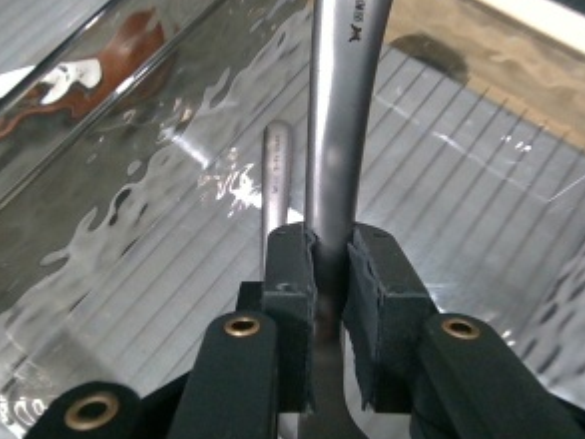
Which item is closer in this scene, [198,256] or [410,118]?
[198,256]

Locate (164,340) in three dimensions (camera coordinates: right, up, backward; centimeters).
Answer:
(-5.2, -4.9, -17.3)

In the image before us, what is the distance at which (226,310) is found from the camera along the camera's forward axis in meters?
0.18

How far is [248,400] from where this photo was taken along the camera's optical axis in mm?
53

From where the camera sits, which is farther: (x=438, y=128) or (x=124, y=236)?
(x=438, y=128)

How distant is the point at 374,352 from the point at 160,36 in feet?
0.46

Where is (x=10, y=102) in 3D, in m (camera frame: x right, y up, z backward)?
(-0.084, 0.035, -0.128)

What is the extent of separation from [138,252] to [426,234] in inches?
4.83

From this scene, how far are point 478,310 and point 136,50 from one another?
162 millimetres

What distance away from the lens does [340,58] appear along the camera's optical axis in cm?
7.7

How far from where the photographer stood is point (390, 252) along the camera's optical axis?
0.08 m

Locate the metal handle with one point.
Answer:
(340, 136)

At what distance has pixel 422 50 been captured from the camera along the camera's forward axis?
218mm

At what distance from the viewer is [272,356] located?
0.200ft

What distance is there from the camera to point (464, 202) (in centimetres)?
19.0

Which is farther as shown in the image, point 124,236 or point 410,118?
point 410,118

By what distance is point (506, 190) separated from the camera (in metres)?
0.19
